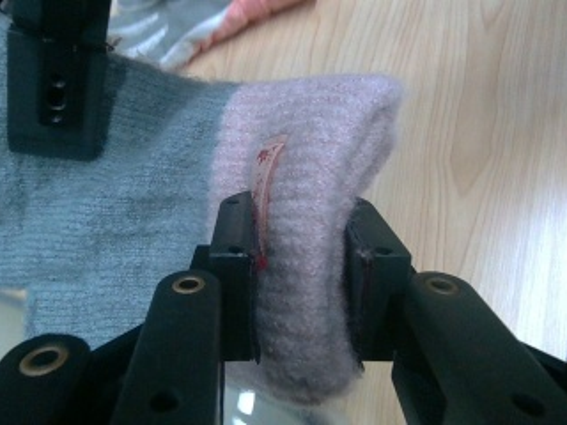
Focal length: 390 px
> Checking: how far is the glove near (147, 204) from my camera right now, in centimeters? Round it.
14cm
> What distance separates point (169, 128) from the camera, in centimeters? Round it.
15cm
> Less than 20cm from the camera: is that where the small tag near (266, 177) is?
yes
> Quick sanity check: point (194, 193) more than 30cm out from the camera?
no
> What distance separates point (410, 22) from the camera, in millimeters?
297mm
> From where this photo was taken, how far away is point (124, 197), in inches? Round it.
5in
